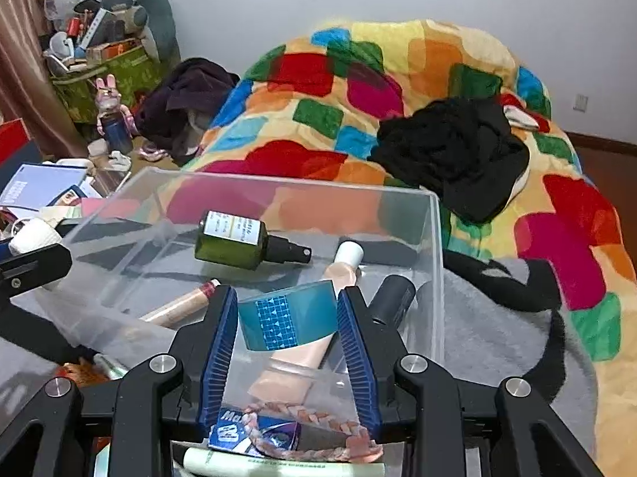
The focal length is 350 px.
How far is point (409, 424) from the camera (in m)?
0.062
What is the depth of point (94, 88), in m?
1.574
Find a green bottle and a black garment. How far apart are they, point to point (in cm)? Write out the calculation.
Green bottle: at (228, 239), depth ~ 26.9 cm
Black garment: at (457, 146), depth ~ 59.5 cm
Offset in the image plane ~ 39.2 cm
Depth offset = 59.5 - 26.9 = 32.6 cm
Total distance = sqrt(offset in the image plane**2 + depth offset**2) = sqrt(39.2**2 + 32.6**2) = 51.0 cm
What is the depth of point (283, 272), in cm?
29.3
